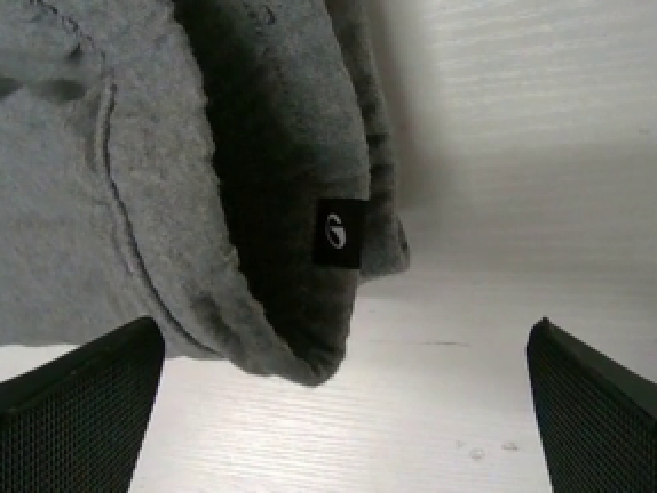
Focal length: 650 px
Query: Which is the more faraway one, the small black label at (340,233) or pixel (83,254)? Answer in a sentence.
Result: Pixel (83,254) is farther.
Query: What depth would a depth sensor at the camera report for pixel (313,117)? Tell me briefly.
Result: 6.5 in from the camera.
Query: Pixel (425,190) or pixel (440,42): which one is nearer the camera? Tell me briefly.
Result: Pixel (440,42), it seems.
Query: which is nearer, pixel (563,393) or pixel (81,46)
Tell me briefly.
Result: Pixel (563,393), I think.
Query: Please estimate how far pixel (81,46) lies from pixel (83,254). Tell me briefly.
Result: Around 2.7 in.
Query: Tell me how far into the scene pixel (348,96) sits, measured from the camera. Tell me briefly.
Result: Maybe 6.3 in.
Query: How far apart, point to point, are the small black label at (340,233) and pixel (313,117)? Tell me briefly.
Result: 1.2 in or so.
